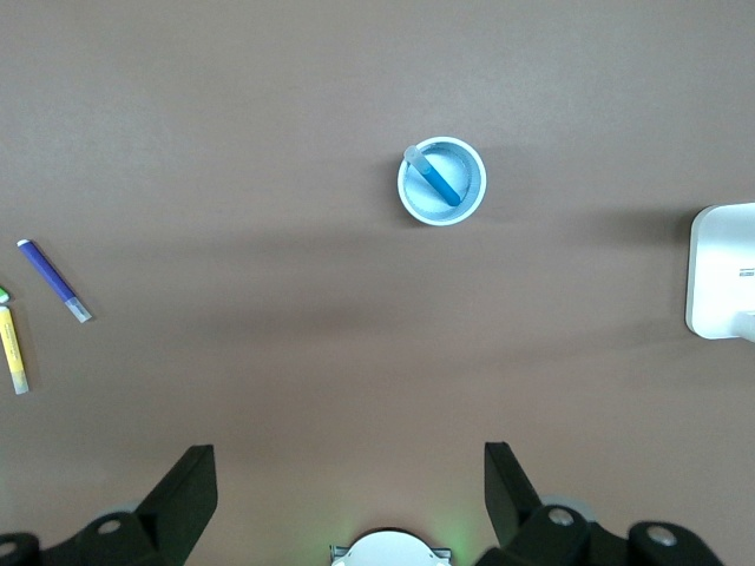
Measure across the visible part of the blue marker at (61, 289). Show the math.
Real size ~ 13.3 cm
Edges: (22, 240), (87, 320)
Apparent size = sqrt((87 - 22)**2 + (320 - 240)**2) = 103 px
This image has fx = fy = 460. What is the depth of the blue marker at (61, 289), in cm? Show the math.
Depth = focal length * real size / apparent size = 460 * 13.3 / 103 = 59.4 cm
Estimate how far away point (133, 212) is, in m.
0.59
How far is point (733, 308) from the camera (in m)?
0.55
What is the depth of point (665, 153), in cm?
53.2
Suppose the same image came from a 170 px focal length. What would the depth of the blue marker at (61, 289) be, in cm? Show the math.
Depth = focal length * real size / apparent size = 170 * 13.3 / 103 = 22.0 cm
